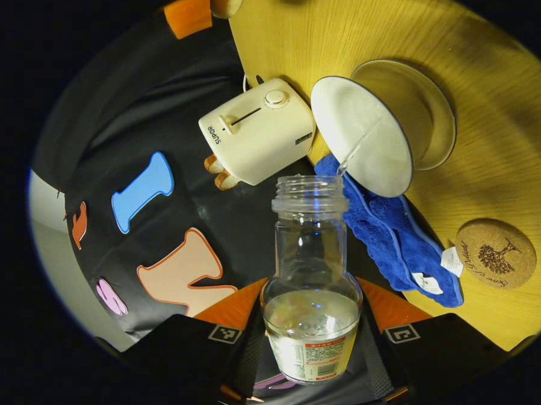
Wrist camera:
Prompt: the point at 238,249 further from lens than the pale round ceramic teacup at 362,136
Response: Yes.

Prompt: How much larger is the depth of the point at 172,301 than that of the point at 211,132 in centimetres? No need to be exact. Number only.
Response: 16

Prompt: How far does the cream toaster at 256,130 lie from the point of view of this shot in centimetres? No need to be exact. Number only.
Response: 25

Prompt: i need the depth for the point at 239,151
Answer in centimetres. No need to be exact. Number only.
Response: 25

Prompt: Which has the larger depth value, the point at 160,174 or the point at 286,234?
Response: point at 160,174

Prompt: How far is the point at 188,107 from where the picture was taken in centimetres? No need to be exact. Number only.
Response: 45

